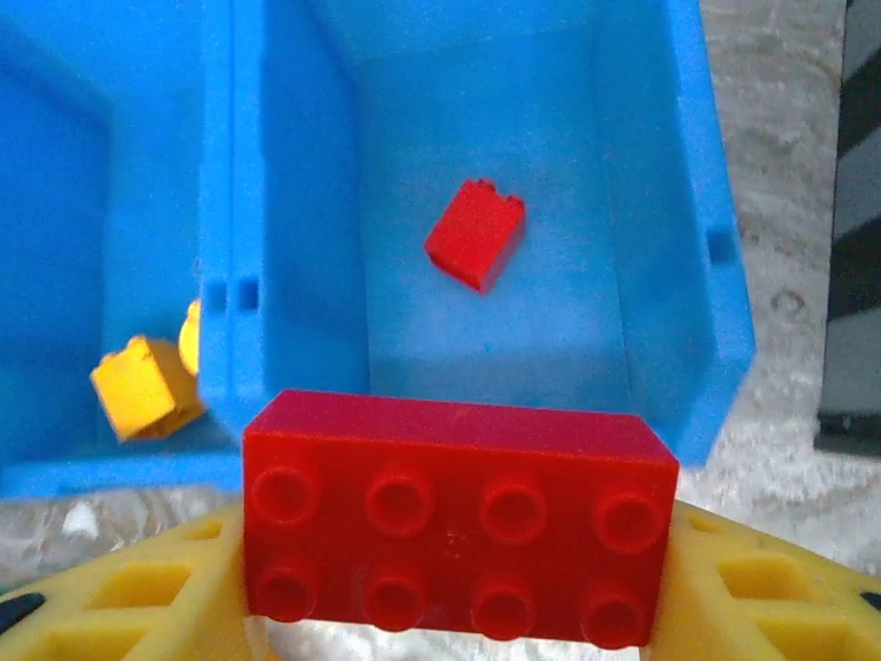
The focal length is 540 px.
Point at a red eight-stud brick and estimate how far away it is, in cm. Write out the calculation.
Position in the image: (457, 517)
Edges: (244, 505), (666, 535)
Size in pixels = sqrt((666 - 244)**2 + (535 - 505)**2) = 423 px
Physical size ~ 5.8 cm
Distance from the camera = focal length * physical size / size in pixels = 540 * 5.8 / 423 = 7.4 cm
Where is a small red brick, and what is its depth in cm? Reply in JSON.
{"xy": [475, 234], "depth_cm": 24.1}
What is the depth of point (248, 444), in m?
0.072
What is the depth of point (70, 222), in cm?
28.5
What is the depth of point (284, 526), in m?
0.075
